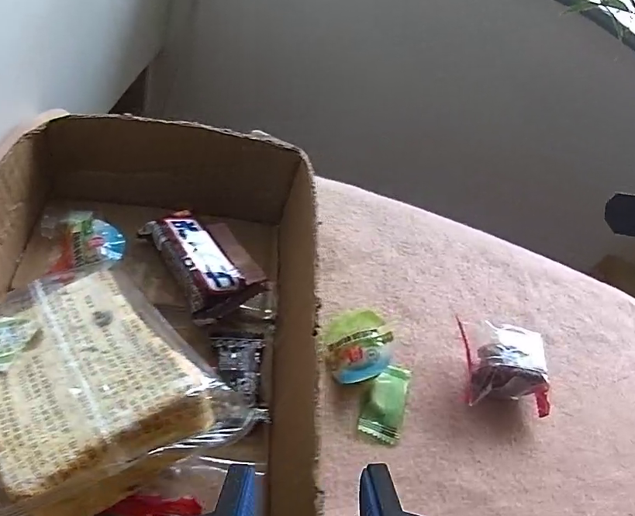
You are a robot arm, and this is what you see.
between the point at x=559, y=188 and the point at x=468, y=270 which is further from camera The point at x=559, y=188.
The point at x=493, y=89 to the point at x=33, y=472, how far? 77.6 cm.
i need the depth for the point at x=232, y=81 74.7 cm.
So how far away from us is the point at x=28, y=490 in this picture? 11.6 cm.
